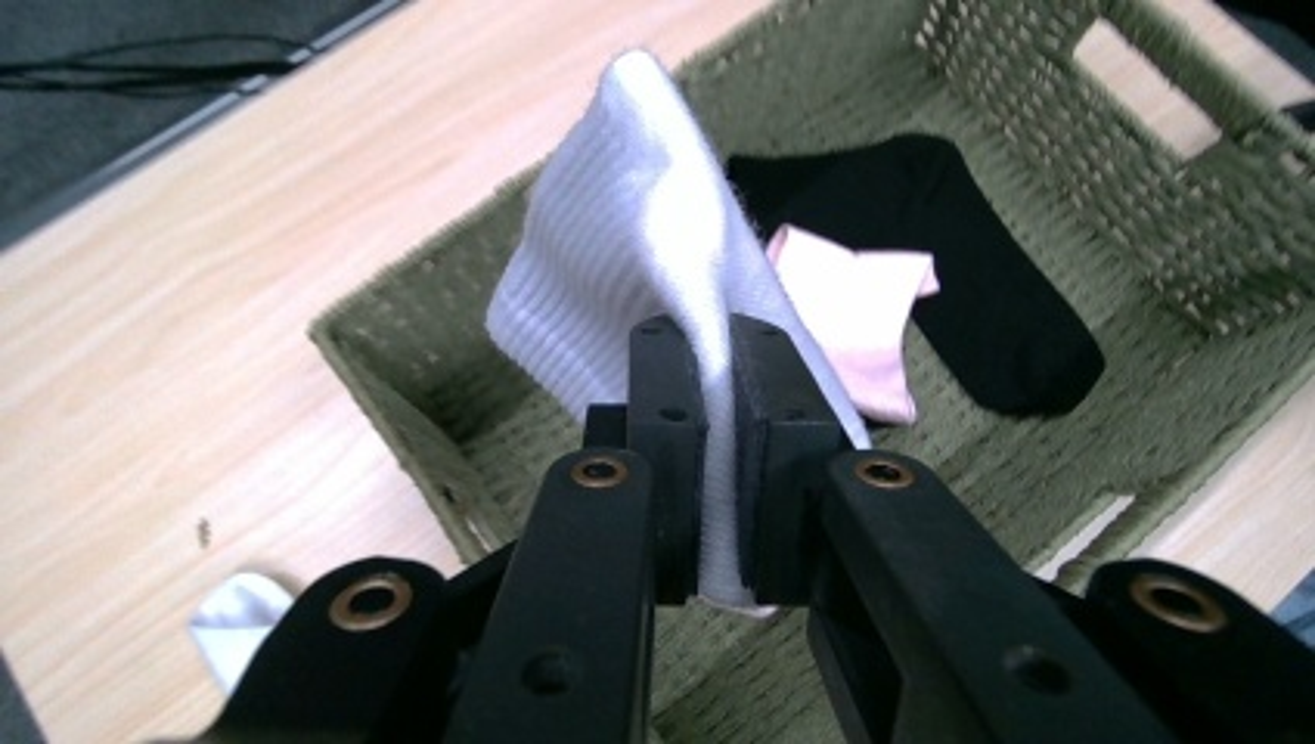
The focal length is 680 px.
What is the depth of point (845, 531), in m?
0.072
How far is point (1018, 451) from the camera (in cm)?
36.4
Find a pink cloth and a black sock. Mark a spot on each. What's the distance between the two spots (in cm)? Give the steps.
Pink cloth: pixel (851, 289), depth ≈ 36.8 cm
Black sock: pixel (888, 193), depth ≈ 39.1 cm
Difference in the image plane ≈ 6.6 cm
Depth difference = 39.1 − 36.8 = 2.3 cm
Total distance = √(difference in the image plane² + depth difference²) = √(6.6² + 2.3²) = 7.0 cm
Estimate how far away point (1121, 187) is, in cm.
36.3
